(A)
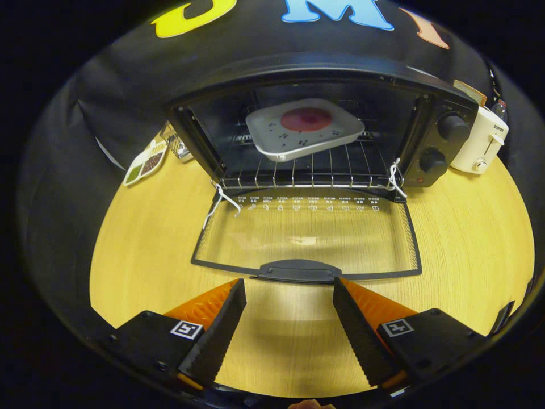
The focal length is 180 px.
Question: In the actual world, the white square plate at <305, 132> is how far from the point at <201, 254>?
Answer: 238 mm

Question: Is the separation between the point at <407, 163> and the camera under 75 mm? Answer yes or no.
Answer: no

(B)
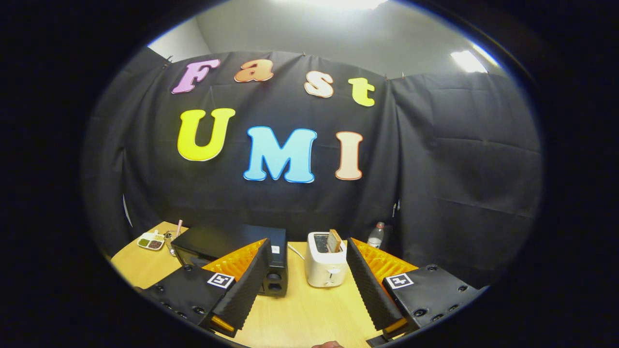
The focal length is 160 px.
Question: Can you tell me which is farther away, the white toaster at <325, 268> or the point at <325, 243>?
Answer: the point at <325, 243>

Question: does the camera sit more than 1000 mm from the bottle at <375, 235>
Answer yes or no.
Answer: no

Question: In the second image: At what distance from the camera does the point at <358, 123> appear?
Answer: 746 mm

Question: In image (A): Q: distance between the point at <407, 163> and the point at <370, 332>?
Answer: 209 mm

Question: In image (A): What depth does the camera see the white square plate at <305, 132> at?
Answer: 238 mm

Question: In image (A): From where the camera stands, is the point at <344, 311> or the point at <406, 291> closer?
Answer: the point at <344, 311>

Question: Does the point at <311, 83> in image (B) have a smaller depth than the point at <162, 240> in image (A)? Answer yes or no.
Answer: no

